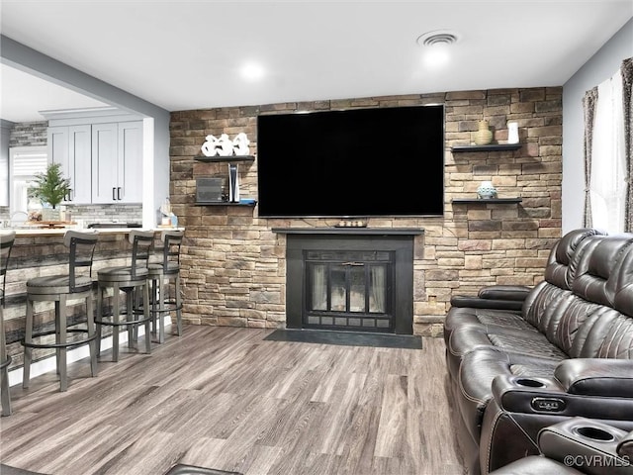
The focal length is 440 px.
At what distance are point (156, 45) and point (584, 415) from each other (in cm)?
360

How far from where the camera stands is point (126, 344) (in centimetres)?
438

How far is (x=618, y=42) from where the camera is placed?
3.20m

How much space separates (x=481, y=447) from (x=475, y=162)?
3.55 m

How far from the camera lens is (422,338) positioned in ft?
15.3

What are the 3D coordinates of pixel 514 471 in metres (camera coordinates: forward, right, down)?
(1.12, 0.50, 0.59)

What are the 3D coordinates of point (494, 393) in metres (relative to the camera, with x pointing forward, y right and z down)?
(1.62, 0.65, 0.57)

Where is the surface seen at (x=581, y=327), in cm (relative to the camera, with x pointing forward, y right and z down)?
(241, 144, 49)

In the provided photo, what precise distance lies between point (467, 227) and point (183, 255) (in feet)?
11.0

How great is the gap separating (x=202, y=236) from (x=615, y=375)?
4.65 meters

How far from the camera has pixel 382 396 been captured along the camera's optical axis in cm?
309

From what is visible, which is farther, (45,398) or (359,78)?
(359,78)

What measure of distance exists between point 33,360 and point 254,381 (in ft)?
5.67

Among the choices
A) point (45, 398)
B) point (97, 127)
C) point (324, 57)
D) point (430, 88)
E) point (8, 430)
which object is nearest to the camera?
point (8, 430)

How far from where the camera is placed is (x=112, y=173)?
583 cm

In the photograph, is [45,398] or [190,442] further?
[45,398]

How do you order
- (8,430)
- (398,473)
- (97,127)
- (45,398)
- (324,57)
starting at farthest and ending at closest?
(97,127)
(324,57)
(45,398)
(8,430)
(398,473)

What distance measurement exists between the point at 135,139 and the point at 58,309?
10.3 ft

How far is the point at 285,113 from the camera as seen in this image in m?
5.10

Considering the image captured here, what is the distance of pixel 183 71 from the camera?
13.3ft

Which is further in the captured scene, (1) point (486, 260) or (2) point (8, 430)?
(1) point (486, 260)

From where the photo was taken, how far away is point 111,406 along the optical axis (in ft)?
9.46

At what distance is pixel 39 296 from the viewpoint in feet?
10.3
